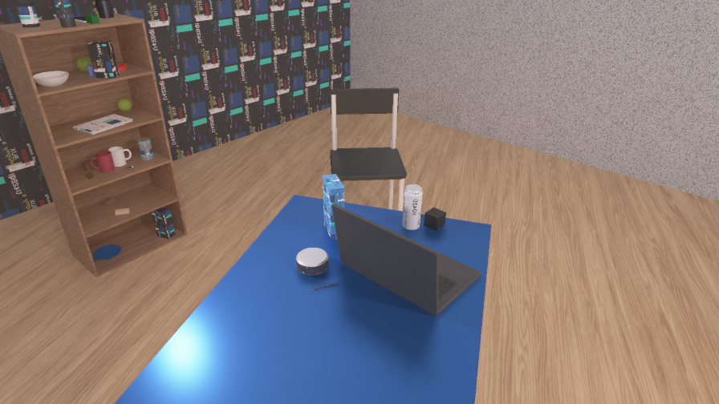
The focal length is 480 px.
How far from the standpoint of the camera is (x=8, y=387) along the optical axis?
78.74 inches

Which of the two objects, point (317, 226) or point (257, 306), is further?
point (317, 226)

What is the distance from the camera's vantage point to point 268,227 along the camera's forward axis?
1.451 meters

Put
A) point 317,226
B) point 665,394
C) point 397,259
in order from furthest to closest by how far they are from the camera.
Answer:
point 665,394
point 317,226
point 397,259

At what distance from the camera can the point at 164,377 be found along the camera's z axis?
3.144ft

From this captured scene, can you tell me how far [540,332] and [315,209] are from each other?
140.5 centimetres

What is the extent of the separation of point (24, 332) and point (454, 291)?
7.133ft

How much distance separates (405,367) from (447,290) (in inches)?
10.24

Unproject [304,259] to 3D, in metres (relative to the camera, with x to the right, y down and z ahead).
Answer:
(-0.144, 0.151, 1.251)

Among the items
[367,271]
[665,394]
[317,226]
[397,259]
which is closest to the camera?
[397,259]

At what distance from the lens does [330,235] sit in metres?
1.402

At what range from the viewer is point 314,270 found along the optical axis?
1237 mm

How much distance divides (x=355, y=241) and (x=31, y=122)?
2024 mm

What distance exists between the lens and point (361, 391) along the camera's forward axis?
36.76 inches

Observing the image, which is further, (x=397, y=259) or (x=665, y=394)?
(x=665, y=394)

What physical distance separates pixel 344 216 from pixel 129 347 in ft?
5.210

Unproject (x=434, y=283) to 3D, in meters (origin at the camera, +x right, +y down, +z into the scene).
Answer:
(0.166, 0.180, 1.055)

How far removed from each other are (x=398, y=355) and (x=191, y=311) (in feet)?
5.557

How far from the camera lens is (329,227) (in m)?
1.396

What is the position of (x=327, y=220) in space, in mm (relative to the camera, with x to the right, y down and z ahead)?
(-97, 56, 1416)

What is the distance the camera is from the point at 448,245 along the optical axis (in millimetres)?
1373

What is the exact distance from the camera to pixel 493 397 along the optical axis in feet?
6.492

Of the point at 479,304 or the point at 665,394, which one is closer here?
the point at 479,304
